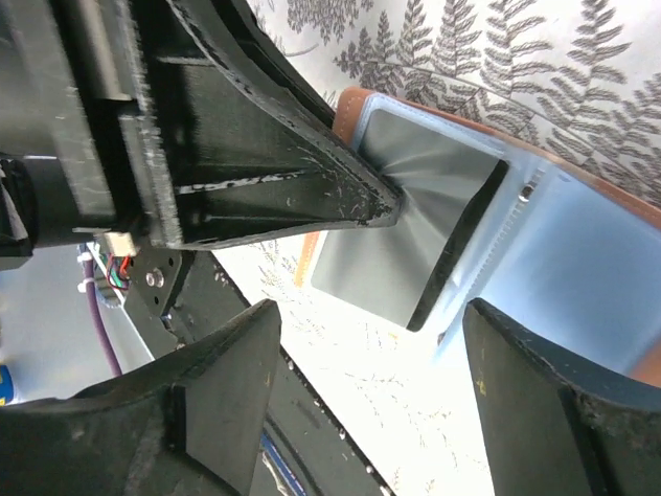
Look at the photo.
**distance from camera to the spot at <120, 58>? Reply in plain English.**
About 126 mm from the camera.

**is the spot at <335, 316> nearer to camera compared to the spot at <116, 183>**
no

**need distance the spot at <120, 58> to the spot at <578, 325>
Reply in plain English.**
Best guess: 159 mm.

**Estimate, in the real 3D scene, the distance from the spot at <415, 82> to the spot at <116, 183>. Reply in plain English.**
They're about 122 mm apart.

